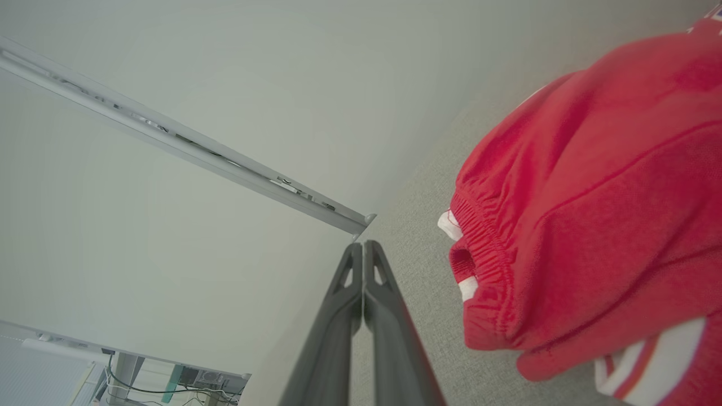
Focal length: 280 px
Give me the range from the camera to point 488,128.
289mm
How far does point 573,120 sit from point 596,81?
21mm
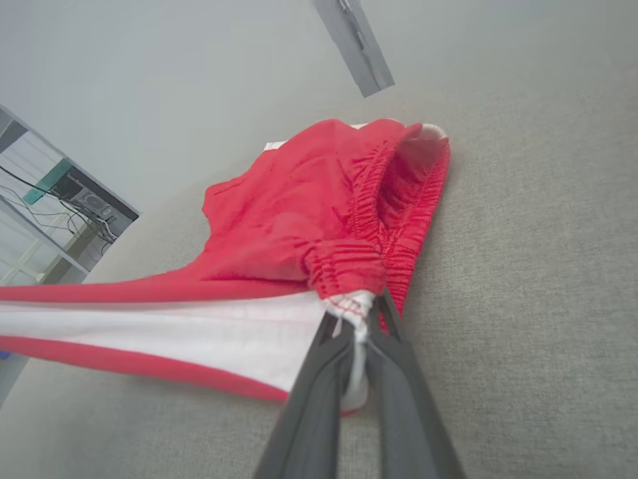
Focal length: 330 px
Give me the range from the camera to point 14,181.
1413mm
How far does point 247,146 sit from point 76,100?
484mm
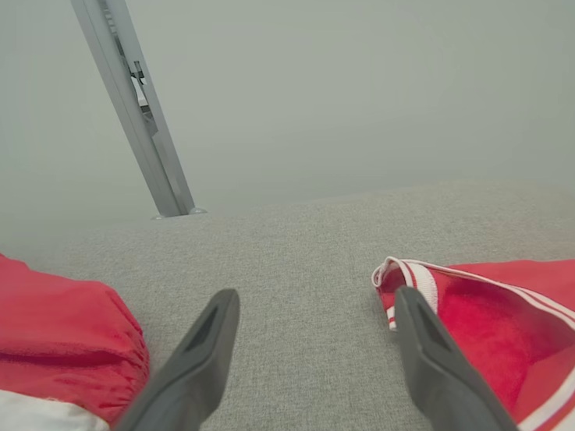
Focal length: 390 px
Give me the range from the camera to point 103,43.
647mm
How far does point 103,43 sit from point 118,329?
569mm
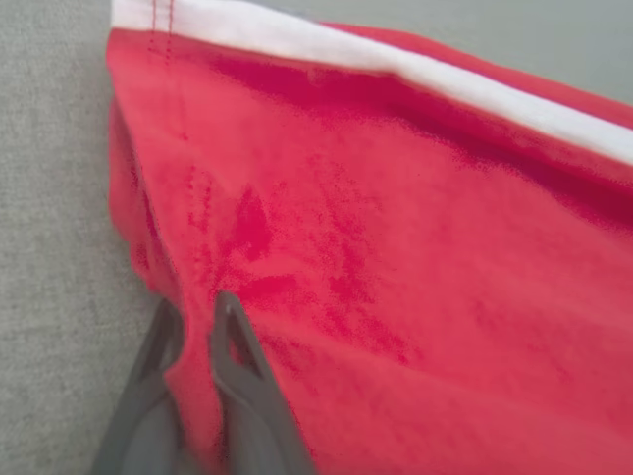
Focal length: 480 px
Give me the range from the camera to point 104,106.
138mm
How far does point 26,18 sit from point 84,371?
131mm
